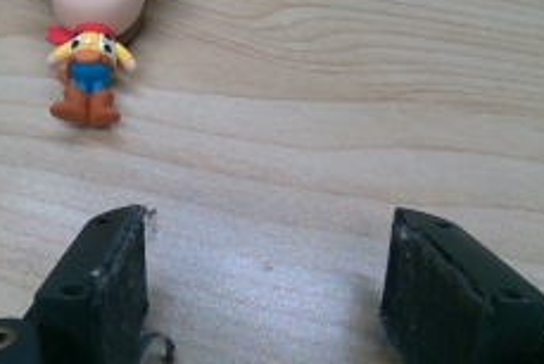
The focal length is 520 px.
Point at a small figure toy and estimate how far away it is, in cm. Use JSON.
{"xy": [91, 53], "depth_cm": 12.8}
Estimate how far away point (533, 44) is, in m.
0.15
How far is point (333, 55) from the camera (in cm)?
14.7
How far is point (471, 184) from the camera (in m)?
0.13
